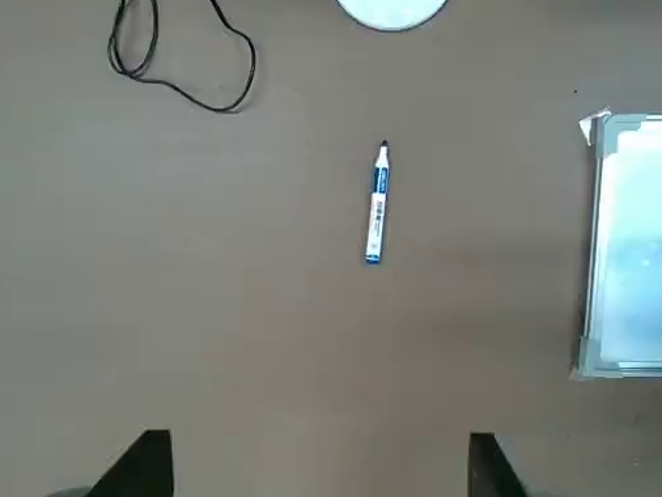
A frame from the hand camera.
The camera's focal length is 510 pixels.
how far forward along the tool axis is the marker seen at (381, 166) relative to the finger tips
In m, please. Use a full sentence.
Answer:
Counting only the direction the gripper points, the marker seen at (381, 166) is ahead of the jaw tips by 0.426m.
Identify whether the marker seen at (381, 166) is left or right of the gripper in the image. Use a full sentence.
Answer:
To line up with the marker seen at (381, 166), the gripper must shift right.
